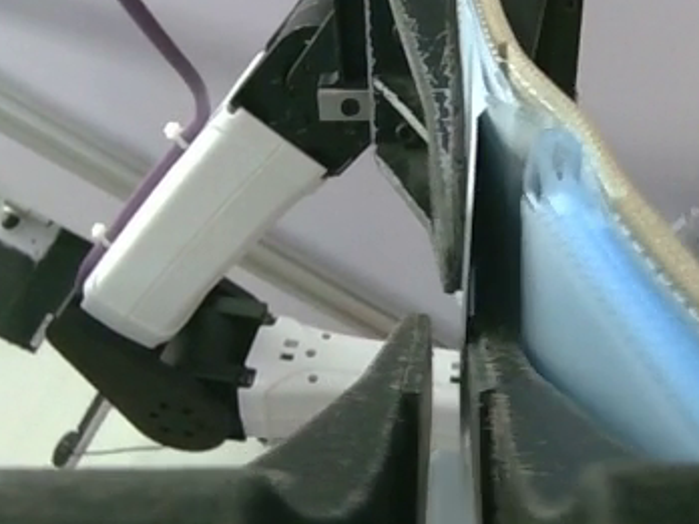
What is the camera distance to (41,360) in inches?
114.94

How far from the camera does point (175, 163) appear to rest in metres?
0.41

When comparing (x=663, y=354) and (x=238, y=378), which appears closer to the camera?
(x=663, y=354)

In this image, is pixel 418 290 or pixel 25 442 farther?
pixel 25 442

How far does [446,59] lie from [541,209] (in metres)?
0.09

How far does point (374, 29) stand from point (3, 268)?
3.720ft

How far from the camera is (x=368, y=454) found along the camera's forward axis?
82 mm

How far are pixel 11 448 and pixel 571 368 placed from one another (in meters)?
2.94

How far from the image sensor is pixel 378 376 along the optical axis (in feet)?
0.35

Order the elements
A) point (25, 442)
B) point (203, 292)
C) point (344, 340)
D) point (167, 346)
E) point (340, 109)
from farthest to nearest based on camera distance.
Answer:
point (25, 442) > point (344, 340) > point (167, 346) > point (203, 292) > point (340, 109)

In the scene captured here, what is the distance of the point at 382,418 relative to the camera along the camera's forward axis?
93 mm

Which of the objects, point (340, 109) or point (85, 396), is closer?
point (340, 109)

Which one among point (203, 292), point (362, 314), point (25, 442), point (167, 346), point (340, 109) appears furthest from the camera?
point (25, 442)

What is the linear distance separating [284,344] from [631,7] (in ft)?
1.25

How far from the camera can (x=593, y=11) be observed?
612 mm

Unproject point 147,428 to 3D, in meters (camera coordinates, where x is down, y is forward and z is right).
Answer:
(0.101, 0.500, -0.121)

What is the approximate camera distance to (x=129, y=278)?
0.43m

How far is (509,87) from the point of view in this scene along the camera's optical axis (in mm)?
116

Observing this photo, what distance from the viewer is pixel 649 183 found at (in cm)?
70.1

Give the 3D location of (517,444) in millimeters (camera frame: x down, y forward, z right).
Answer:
(19, 82, 18)

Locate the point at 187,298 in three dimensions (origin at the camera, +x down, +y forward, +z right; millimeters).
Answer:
(19, 443, -86)

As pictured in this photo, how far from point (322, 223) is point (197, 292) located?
0.37 metres

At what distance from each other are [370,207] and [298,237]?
0.292 ft
